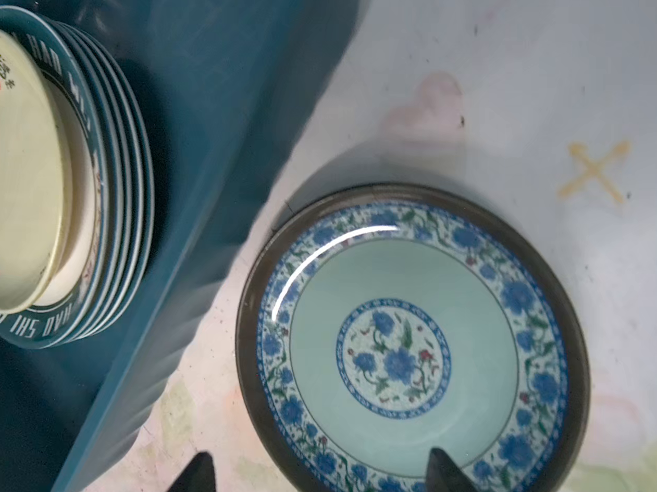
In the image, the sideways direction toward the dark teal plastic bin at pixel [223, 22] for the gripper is left.
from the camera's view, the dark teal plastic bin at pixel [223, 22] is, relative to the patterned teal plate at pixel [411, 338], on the left.
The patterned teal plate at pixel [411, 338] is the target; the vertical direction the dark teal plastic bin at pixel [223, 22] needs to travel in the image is down.
